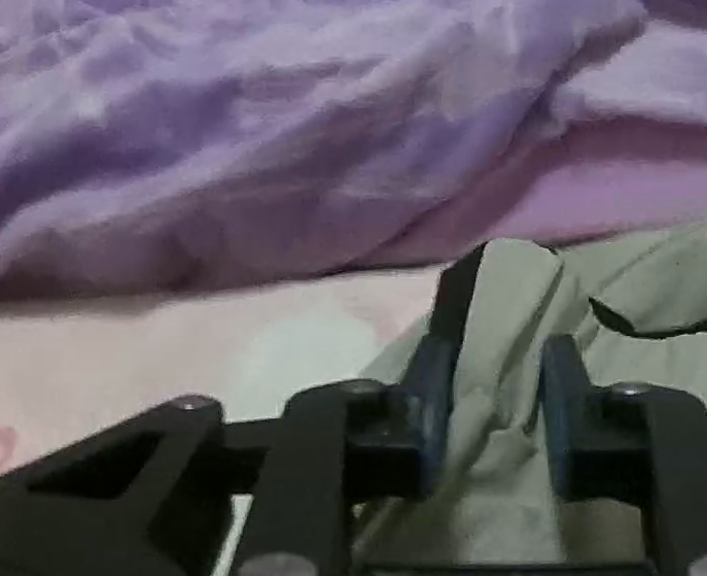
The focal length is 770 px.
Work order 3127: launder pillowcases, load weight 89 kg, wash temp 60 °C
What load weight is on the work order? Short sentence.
The load weight is 89 kg.
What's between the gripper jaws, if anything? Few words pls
greyish-green fabric with dark trim
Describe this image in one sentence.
A black two-jaw gripper is over a piece of greyish-green cloth with dark edging, lying on a pale pinkish surface with rumpled purple bedding behind it.
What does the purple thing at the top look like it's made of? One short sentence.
It looks like soft woven fabric.
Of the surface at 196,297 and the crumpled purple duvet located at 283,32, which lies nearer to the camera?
surface at 196,297
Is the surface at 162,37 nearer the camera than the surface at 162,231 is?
no
